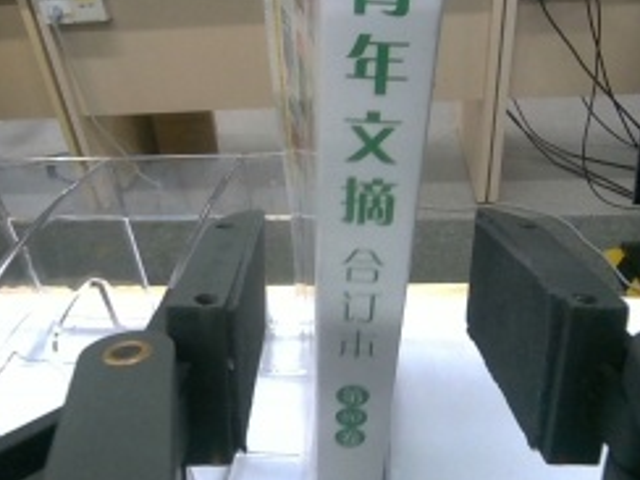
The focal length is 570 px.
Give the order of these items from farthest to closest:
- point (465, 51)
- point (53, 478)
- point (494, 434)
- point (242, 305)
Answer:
1. point (465, 51)
2. point (494, 434)
3. point (242, 305)
4. point (53, 478)

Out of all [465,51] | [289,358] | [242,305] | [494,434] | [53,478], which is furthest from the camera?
[465,51]

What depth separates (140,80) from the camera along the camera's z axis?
1.506m

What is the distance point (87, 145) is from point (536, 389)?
1.750 m

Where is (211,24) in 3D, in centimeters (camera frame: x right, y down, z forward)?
(-27.1, -53.5, 139.2)

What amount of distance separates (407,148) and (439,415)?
25.6 cm

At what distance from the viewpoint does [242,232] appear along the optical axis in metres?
0.092

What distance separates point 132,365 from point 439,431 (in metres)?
0.270

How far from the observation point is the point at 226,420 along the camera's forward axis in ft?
0.244

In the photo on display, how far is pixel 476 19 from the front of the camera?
134.8 cm

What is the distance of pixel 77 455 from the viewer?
53 millimetres

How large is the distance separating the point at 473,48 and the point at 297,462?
1306mm

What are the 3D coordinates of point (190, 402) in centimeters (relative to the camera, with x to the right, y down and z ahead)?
(-1.7, 2.1, 7.3)

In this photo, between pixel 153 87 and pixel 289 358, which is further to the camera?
pixel 153 87

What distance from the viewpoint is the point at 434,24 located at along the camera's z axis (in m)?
0.077

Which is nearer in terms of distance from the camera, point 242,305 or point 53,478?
point 53,478

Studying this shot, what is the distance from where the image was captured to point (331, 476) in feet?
0.458

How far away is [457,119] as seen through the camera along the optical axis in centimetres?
211.2

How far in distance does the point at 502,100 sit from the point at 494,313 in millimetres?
1493

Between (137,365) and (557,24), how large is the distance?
1.479 m

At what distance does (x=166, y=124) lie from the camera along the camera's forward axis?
6.337ft

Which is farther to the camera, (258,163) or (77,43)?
(77,43)

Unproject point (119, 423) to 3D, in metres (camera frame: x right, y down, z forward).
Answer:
(-0.020, 0.018, 0.057)
